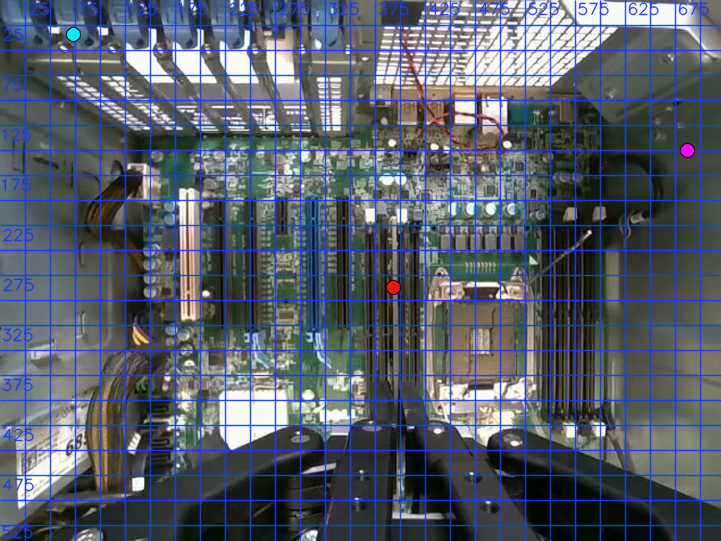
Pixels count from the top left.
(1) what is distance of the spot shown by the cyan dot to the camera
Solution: about 18.2 cm
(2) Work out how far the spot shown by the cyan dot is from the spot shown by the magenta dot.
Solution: about 30.7 cm
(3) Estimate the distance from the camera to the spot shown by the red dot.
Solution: about 30.8 cm
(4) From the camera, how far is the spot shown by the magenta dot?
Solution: about 24.2 cm
